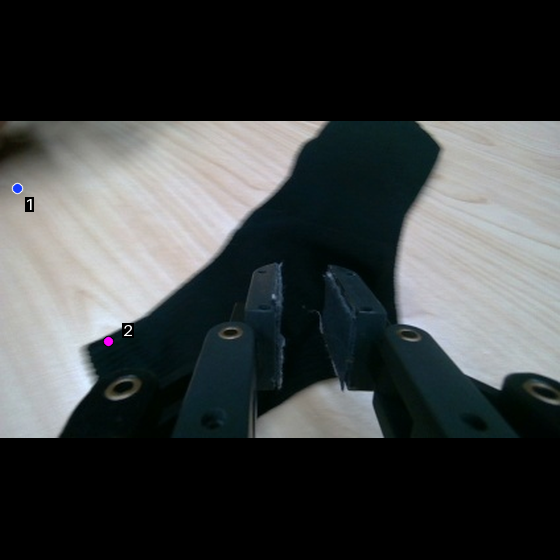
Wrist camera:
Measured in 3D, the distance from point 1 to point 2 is 158 mm.
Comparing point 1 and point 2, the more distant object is point 1.
